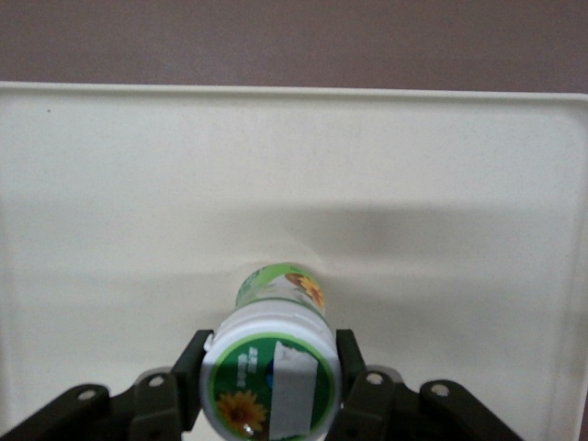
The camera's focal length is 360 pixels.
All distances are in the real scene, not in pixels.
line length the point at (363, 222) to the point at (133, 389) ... 15.1 centimetres.
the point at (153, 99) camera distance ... 20.3 centimetres.
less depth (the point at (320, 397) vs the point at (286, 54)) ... The point at (320, 397).
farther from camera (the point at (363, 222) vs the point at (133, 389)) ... The point at (363, 222).
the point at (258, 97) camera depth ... 20.3 centimetres.
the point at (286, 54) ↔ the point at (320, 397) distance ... 17.5 centimetres.
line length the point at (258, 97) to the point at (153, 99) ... 6.1 centimetres.
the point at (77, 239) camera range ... 21.8 centimetres.
